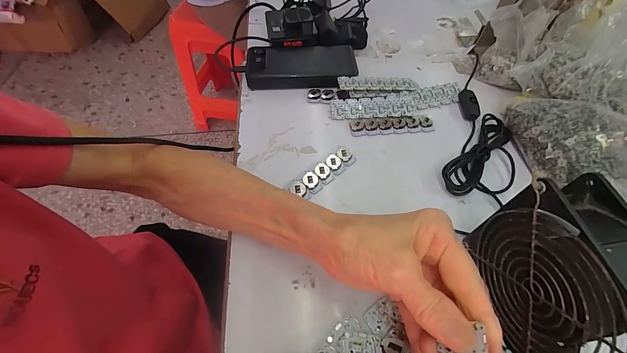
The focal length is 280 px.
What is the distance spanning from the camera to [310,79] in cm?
39.0

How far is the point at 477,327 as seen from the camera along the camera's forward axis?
0.157m

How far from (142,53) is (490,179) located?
2254 millimetres

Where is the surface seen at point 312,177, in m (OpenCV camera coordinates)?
(-0.001, 0.001, 0.311)

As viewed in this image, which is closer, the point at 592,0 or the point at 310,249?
the point at 310,249

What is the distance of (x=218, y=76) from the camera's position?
1543 mm

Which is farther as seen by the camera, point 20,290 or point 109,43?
point 109,43

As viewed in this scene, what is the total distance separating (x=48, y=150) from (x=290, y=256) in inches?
7.96

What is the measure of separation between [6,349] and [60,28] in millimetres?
2392

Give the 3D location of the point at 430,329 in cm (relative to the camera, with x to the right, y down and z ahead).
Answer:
(6.7, 8.8, 16.3)

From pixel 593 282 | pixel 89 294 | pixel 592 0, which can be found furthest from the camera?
pixel 592 0

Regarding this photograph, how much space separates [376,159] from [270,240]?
16.5 centimetres

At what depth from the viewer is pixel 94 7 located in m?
1.817

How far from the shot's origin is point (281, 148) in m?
0.341

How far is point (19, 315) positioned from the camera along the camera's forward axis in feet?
0.602

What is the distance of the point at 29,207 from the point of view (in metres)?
0.205

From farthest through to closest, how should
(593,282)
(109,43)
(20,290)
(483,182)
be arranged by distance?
(109,43) → (483,182) → (20,290) → (593,282)

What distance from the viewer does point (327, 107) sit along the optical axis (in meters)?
0.379

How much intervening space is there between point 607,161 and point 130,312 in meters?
0.513

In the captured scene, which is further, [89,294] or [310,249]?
[89,294]

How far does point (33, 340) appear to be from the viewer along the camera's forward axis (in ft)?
0.616

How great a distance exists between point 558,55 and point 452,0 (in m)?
0.291

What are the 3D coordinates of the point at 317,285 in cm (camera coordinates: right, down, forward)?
(0.4, 9.7, 25.3)
